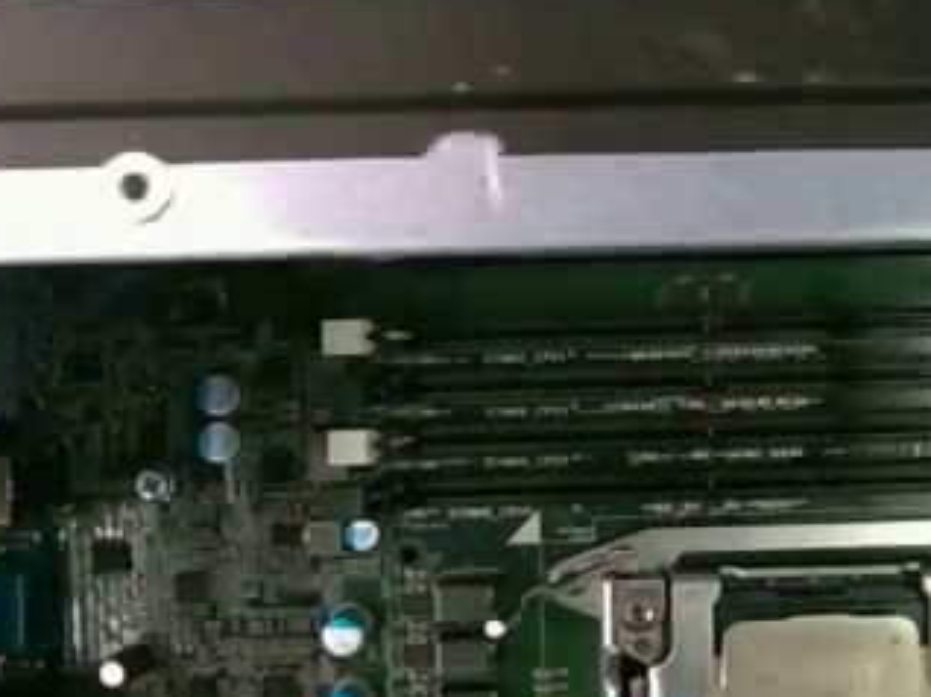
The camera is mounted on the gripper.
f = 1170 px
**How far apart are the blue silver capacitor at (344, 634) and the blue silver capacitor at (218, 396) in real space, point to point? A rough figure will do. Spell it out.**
Five centimetres.

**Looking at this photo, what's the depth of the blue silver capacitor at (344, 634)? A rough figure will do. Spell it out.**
Twenty-two centimetres.

